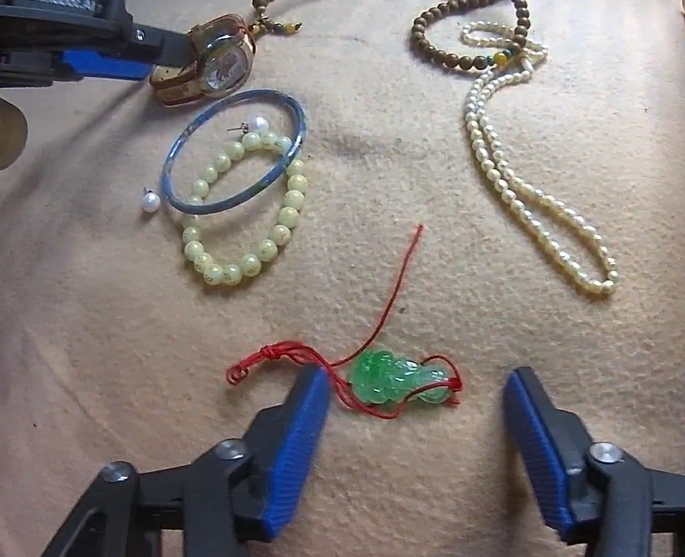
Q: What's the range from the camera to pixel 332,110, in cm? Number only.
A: 17
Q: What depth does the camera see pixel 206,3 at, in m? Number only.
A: 0.24
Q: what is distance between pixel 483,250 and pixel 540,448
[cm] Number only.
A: 7
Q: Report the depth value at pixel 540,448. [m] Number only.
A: 0.08
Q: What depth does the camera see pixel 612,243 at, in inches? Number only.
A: 5
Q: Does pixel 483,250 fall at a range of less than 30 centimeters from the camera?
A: Yes.
